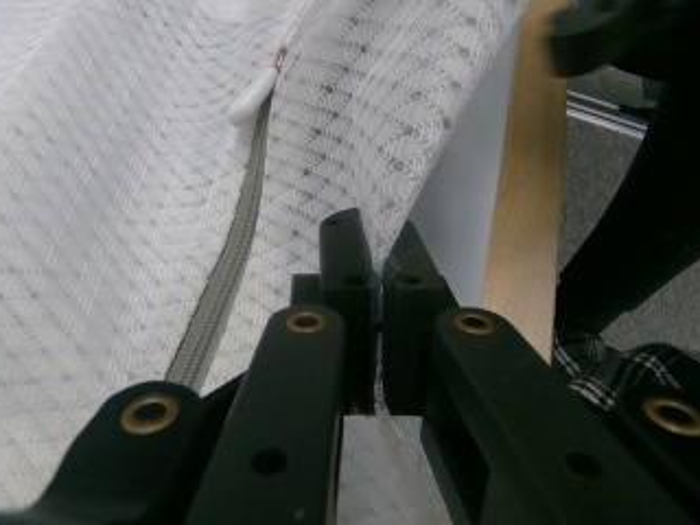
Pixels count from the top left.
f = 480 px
<question>Need the closer of the point at (20, 200) and the point at (604, 388) to the camera.</question>
<answer>That would be the point at (20, 200).</answer>
<question>How far would I have to move to get from the point at (604, 388) to the point at (5, 99) in a straight line in centimetres?</question>
<answer>About 25.3 centimetres apart.</answer>
<question>Range to the point at (357, 160) in centimetres?</question>
<answer>Approximately 11.9 centimetres.</answer>
<question>What's the z-distance of the point at (125, 366) from the camera in centimetres?</question>
<answer>Roughly 12.4 centimetres.</answer>
